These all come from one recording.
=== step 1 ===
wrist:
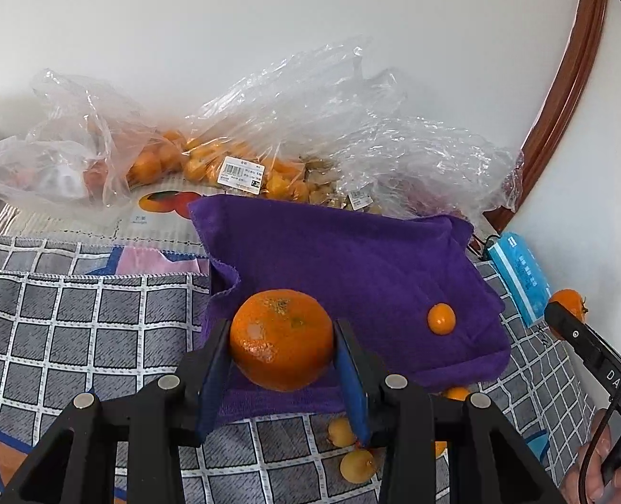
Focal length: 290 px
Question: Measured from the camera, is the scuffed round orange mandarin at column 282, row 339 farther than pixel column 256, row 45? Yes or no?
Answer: No

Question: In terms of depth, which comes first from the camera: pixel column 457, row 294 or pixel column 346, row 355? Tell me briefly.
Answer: Going with pixel column 346, row 355.

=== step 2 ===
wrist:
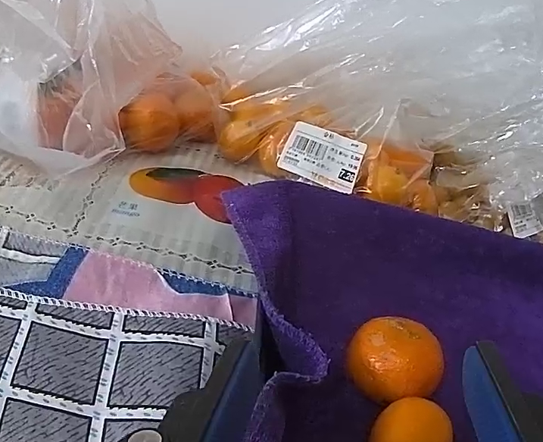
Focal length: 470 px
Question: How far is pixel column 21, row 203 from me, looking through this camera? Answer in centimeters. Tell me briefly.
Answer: 24.0 centimetres, roughly.

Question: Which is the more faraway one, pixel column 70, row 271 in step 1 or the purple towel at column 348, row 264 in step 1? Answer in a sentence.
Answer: It would be the purple towel at column 348, row 264 in step 1.

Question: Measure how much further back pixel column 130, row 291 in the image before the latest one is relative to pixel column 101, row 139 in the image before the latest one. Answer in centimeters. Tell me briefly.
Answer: 3.8 centimetres.

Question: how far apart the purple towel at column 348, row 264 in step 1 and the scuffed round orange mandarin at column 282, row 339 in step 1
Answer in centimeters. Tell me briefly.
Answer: Around 23.6 centimetres.

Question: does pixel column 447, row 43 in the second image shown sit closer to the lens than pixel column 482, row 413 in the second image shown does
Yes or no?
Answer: No

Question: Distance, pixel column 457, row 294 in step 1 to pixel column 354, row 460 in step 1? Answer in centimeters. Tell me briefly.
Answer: Estimated: 25.9 centimetres.

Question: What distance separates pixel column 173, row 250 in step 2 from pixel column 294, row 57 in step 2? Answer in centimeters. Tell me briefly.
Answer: Best guess: 15.8 centimetres.

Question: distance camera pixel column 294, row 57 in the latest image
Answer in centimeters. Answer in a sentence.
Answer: It's roughly 31.0 centimetres from the lens.

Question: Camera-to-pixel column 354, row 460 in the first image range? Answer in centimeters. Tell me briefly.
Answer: 16.8 centimetres or so.

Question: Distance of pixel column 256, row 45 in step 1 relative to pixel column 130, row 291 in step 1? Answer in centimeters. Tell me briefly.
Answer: approx 34.0 centimetres

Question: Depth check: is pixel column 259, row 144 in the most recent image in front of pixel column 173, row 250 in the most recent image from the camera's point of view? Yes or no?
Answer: No

